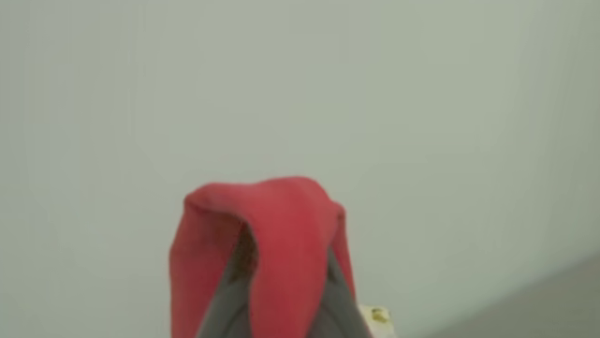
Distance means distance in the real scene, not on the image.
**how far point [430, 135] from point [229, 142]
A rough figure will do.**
340 mm

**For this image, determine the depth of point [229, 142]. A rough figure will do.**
546 mm

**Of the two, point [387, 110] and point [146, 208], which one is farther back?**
point [387, 110]

